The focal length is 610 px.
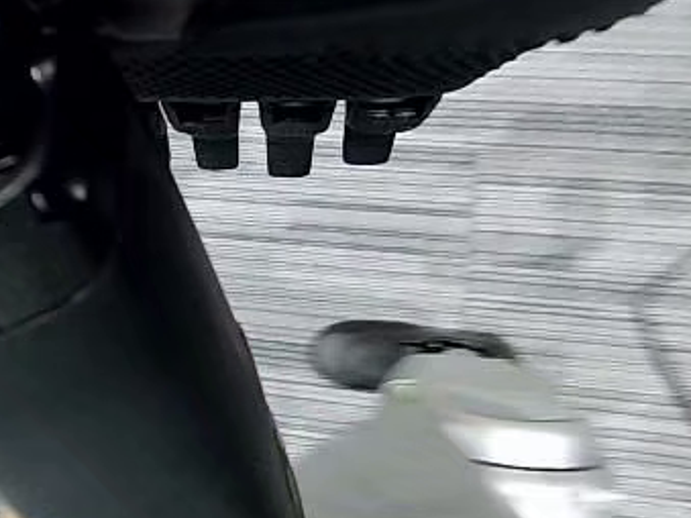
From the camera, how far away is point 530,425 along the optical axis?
34.5 cm

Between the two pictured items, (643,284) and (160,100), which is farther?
(643,284)

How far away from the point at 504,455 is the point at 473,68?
0.969ft

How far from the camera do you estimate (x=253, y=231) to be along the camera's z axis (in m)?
0.633

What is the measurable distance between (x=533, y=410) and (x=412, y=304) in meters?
0.273

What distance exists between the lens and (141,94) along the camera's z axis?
7.0 cm

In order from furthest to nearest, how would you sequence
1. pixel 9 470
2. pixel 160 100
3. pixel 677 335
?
pixel 677 335 → pixel 160 100 → pixel 9 470

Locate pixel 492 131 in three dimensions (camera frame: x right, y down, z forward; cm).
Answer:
(13.7, -12.2, 63.3)

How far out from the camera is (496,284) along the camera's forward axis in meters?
0.623

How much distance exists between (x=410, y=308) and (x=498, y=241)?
4.11 inches

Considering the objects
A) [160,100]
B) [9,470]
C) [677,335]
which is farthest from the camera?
[677,335]

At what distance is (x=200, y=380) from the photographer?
64 millimetres

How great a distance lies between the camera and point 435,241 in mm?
627

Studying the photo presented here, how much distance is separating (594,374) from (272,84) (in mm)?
606

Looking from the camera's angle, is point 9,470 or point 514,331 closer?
point 9,470

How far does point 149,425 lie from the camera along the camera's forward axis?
2.37 inches

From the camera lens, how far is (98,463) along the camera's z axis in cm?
5.9

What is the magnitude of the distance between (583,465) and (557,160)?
35.2 centimetres

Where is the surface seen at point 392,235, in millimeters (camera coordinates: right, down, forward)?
(44, -23, 629)

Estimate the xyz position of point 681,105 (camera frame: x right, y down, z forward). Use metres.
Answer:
(0.302, -0.139, 0.630)

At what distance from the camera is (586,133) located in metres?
0.630

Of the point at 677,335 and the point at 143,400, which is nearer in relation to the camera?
the point at 143,400

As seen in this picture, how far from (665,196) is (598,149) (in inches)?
2.88
